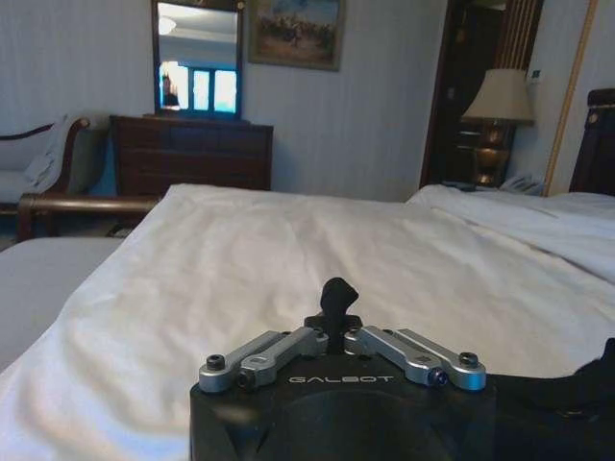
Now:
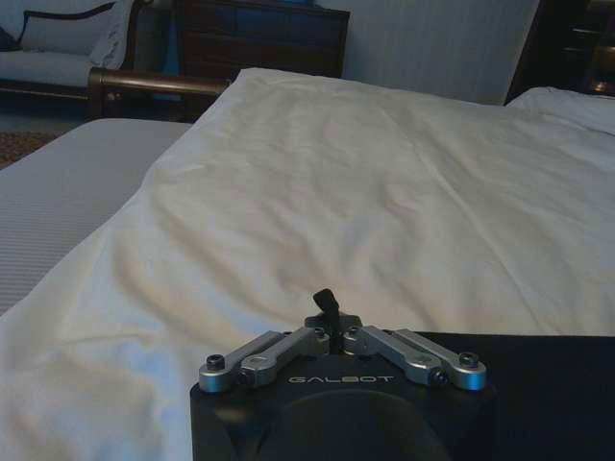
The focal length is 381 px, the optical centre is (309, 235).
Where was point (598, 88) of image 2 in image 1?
[483, 180]
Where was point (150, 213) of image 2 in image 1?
[59, 348]
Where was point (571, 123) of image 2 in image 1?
[453, 216]
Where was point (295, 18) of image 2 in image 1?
[225, 133]
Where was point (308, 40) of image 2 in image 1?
[238, 150]
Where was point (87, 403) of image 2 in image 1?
out of view
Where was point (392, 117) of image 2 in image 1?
[294, 229]
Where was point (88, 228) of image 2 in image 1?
[5, 357]
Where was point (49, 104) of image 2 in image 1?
out of view
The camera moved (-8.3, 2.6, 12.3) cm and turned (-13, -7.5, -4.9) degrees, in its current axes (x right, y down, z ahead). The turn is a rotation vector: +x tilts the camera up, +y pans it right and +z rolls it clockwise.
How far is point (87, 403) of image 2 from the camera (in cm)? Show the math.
Match in image 1: out of view, so can't triangulate
Depth by eye ≈ 19.3 cm
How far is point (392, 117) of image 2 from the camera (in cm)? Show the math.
Match in image 1: (294, 229)
Lens distortion: small
With the camera's turn undone = (294, 229) rotated by (13, 7.5, 4.9) degrees = (349, 141)
Disparity in x = 349 - 392 = -43 px
Pixels from centre = 349 - 309 = 40 px
Depth = (focal length · move right - pixels from centre · move ahead) / disparity = (381 · (-8.3) - 40 · 12.3) / (-43) = (-3162.3 - 492) / (-43) = -3654.3 / (-43) = 85.0 cm
